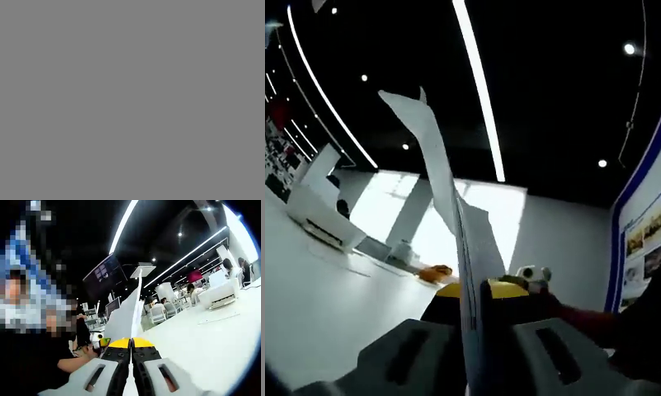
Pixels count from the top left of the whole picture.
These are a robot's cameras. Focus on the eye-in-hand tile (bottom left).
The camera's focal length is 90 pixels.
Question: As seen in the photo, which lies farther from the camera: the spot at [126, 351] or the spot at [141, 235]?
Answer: The spot at [141, 235]

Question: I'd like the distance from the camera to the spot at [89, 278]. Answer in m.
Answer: Roughly 0.99 meters

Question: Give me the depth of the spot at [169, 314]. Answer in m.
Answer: Roughly 2.80 meters

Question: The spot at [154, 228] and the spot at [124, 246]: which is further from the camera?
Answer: The spot at [124, 246]

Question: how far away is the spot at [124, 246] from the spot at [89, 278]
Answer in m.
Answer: Roughly 1.96 meters

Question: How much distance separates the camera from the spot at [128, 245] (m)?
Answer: Roughly 2.32 meters

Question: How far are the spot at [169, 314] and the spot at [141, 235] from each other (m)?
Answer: Roughly 2.75 meters

